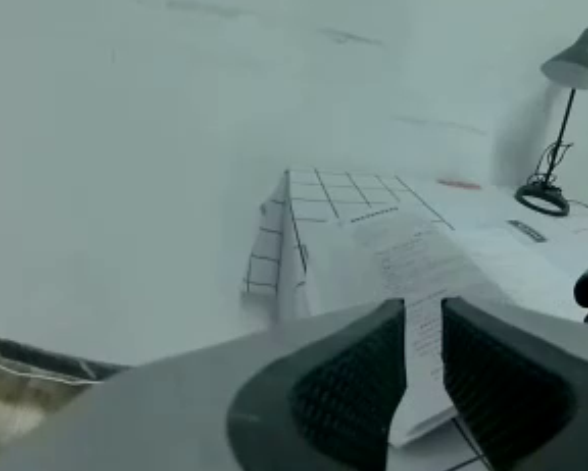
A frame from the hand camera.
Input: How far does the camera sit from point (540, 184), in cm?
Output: roughly 65.6 centimeters
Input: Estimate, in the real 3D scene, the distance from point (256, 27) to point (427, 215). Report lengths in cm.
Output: roughly 49.4 centimeters
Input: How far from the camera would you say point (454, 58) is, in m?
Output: roughly 0.561 meters
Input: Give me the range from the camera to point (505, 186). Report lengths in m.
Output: roughly 0.714 meters
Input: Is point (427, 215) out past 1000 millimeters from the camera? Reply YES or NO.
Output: NO
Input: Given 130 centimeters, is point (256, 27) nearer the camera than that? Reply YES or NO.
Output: YES
